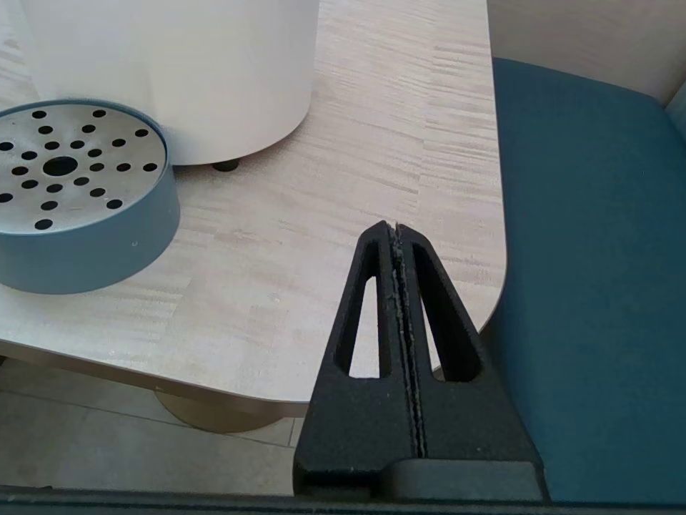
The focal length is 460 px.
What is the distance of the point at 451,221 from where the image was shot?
35.6cm

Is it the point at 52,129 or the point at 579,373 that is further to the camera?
the point at 579,373

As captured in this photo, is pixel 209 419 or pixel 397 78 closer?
pixel 397 78

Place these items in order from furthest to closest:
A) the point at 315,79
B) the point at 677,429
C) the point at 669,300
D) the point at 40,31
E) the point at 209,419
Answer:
the point at 209,419, the point at 669,300, the point at 677,429, the point at 315,79, the point at 40,31

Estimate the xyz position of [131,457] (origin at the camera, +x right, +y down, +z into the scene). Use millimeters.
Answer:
(-423, 400, 929)

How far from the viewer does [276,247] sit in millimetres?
312

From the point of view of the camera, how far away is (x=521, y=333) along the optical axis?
65.5cm

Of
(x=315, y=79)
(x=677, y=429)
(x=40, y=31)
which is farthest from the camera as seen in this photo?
(x=677, y=429)

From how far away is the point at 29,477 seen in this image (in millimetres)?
893

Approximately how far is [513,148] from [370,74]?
1.872 feet

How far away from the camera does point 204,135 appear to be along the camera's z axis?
0.322 metres

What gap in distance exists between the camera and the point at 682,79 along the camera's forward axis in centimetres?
121.2

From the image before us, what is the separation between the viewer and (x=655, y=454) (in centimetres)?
56.2

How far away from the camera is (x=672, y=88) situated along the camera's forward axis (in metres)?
1.232

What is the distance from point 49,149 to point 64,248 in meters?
0.075

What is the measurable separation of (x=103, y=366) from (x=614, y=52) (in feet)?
4.617

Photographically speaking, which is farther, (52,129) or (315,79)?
(315,79)

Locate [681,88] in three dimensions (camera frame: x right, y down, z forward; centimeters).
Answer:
(85.4, -42.7, 115.3)

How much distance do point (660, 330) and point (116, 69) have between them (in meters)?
0.771

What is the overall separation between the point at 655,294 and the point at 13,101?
0.866 meters

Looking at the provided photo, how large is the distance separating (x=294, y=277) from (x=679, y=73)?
138.4 cm

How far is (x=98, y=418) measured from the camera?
3.192ft

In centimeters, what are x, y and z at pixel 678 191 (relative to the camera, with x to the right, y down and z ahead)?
(67.3, -13.3, 91.5)
